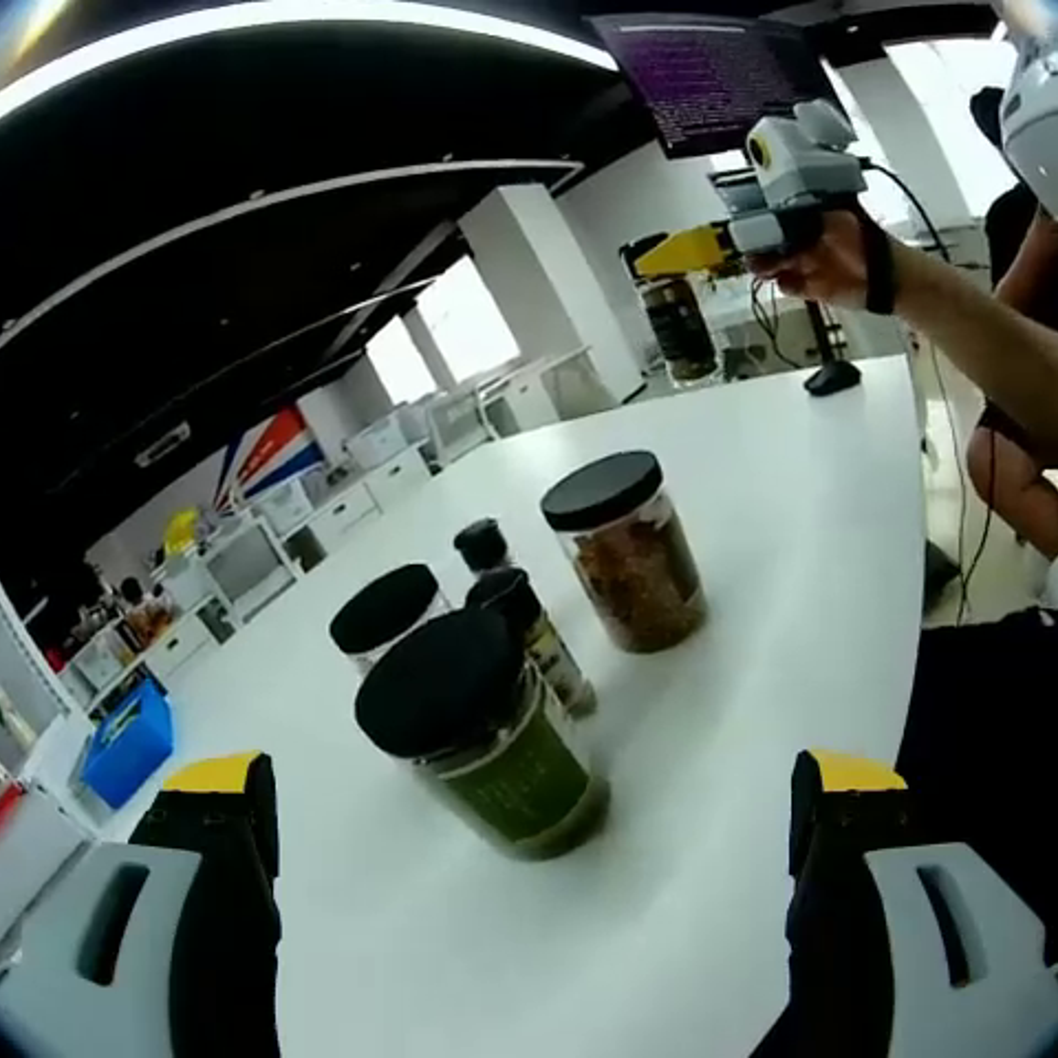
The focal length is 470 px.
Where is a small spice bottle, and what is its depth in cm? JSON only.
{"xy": [503, 594], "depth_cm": 26.1}
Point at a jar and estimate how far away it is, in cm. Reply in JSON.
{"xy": [611, 512], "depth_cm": 27.5}
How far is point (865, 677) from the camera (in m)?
0.205
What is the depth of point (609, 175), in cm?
394.0
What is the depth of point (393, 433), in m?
2.715
